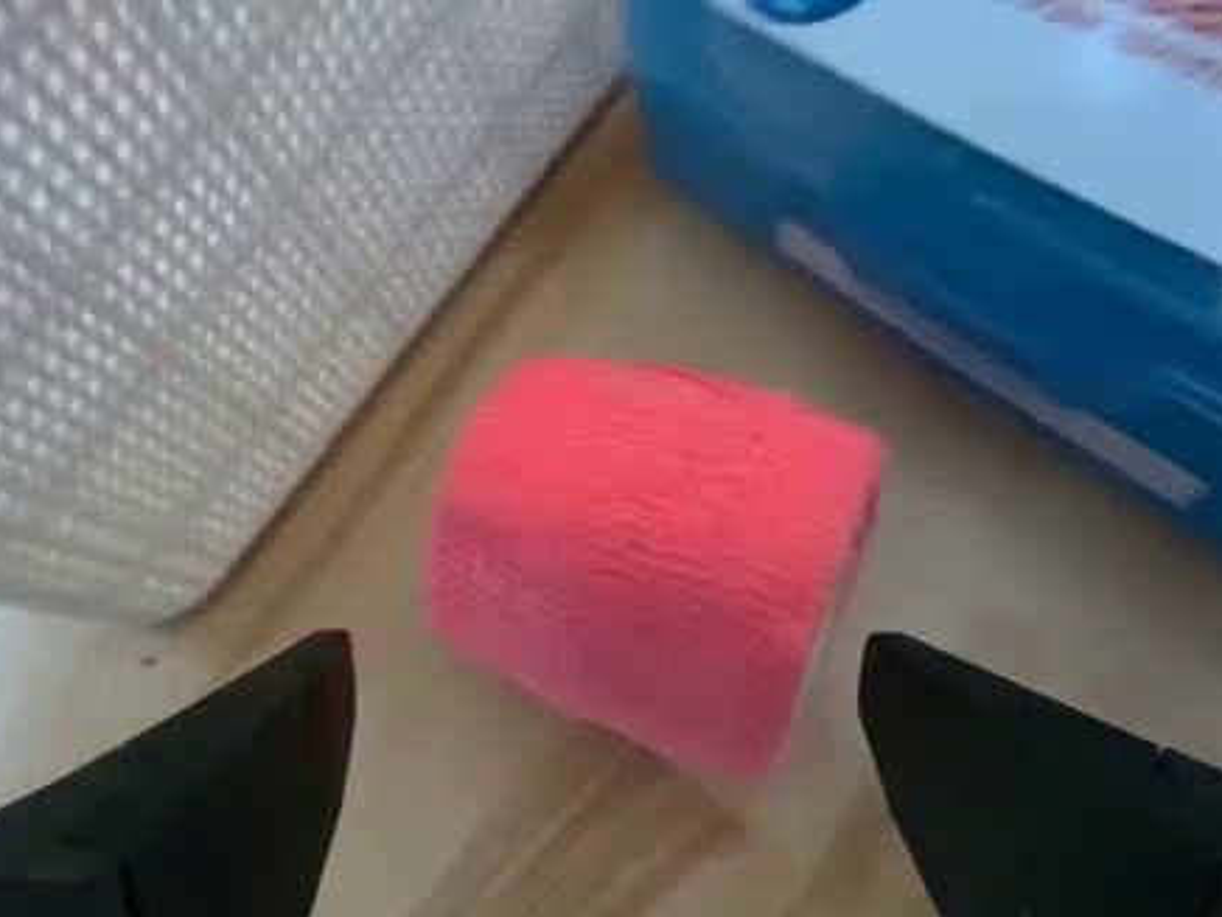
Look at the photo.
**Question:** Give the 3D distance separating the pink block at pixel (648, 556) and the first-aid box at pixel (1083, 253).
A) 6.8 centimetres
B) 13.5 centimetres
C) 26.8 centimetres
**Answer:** A)

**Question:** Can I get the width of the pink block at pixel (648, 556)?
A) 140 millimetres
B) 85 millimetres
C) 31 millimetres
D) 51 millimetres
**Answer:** D)

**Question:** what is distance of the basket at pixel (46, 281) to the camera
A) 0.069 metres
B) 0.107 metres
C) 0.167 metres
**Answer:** B)

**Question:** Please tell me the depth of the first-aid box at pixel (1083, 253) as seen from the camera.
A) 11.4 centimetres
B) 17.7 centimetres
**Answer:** A)

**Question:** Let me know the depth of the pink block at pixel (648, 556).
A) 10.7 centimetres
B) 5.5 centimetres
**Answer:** A)

